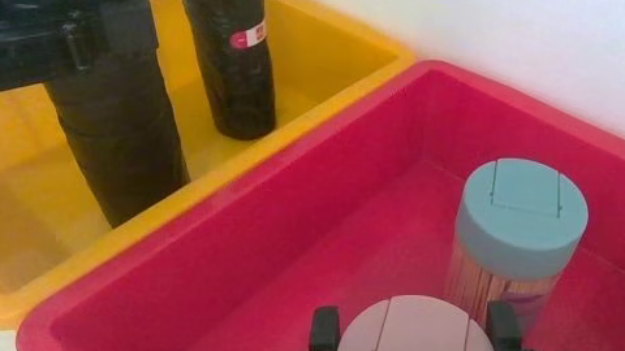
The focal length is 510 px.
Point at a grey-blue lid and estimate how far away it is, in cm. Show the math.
Pixel: (524, 215)
Endpoints: (461, 205), (581, 235)
Size in pixels = sqrt((581 - 461)^2 + (235 - 205)^2) = 124 px
Physical size ≈ 4.5 cm
Distance from the camera = focal length * physical size / size in pixels = 510 * 4.5 / 124 = 18.5 cm
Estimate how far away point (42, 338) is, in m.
0.162
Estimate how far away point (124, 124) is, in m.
0.219
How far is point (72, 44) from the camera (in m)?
0.179
